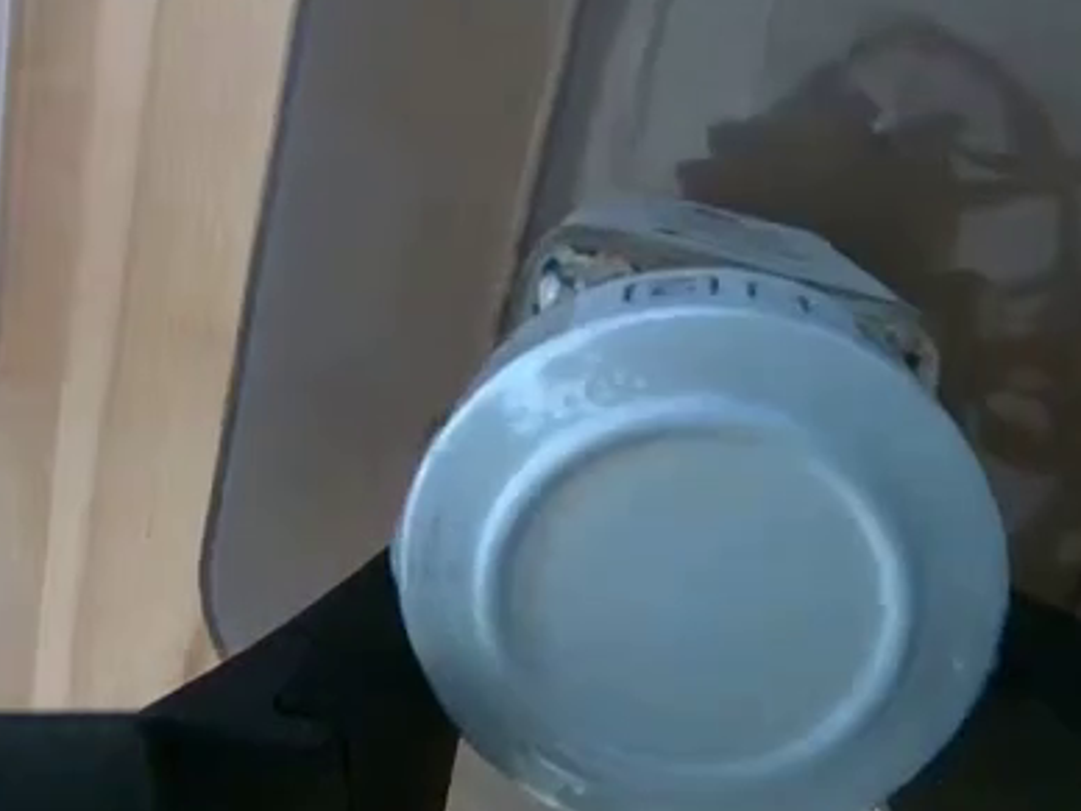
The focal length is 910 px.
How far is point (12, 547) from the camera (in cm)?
21.9
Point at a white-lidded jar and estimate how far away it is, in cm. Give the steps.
Position in the image: (703, 583)
Edge pixels: (461, 402), (984, 682)
Apparent size = sqrt((984 - 461)^2 + (682 - 402)^2) = 593 px
Actual size: about 4.5 cm
Depth = focal length * actual size / apparent size = 910 * 4.5 / 593 = 6.9 cm
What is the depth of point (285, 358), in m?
0.191
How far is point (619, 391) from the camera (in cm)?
6.6
